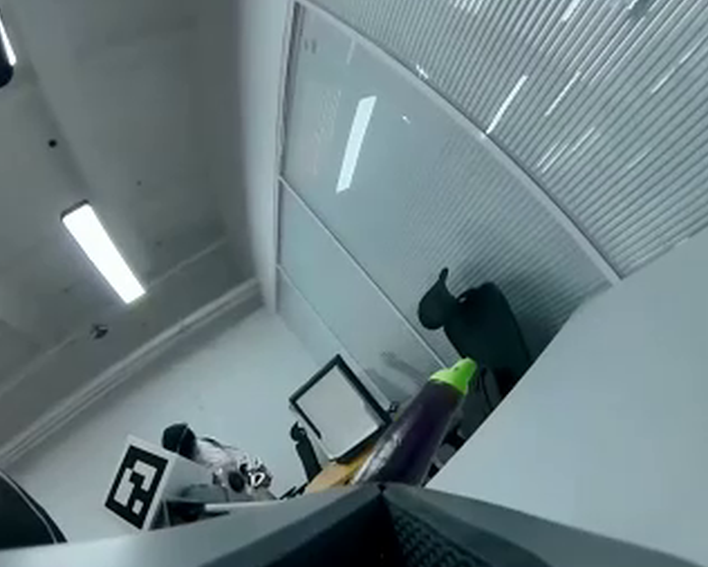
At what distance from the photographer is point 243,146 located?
2.586 m

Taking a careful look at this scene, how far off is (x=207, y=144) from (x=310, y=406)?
287.4cm

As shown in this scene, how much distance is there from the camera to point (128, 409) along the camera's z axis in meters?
3.743

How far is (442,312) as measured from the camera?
133.7 centimetres

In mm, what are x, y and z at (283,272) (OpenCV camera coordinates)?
(-713, -118, 3433)

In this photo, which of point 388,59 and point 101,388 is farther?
point 101,388

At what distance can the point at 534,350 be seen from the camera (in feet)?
4.217

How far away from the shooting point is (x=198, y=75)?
2.649m

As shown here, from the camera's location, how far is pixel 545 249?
1.041 m

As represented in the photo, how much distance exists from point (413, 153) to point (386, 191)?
0.283 metres

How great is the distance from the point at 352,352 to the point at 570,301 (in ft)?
7.220

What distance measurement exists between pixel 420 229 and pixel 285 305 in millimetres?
2792

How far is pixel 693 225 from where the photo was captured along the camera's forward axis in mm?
615

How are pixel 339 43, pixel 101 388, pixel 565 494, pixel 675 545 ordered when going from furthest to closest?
pixel 101 388 → pixel 339 43 → pixel 565 494 → pixel 675 545

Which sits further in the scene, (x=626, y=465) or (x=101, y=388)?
(x=101, y=388)

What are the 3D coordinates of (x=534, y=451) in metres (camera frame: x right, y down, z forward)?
(0.295, 0.274, 0.466)

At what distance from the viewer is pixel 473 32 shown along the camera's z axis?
875 mm

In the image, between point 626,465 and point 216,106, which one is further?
point 216,106

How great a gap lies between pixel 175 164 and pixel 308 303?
1984 millimetres

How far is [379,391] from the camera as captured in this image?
3.016 meters

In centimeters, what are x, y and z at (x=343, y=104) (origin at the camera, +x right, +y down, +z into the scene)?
(-5.8, -83.4, 151.5)

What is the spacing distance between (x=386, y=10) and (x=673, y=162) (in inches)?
41.13

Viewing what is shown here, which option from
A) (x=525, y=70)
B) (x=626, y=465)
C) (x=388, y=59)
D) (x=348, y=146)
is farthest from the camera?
(x=348, y=146)
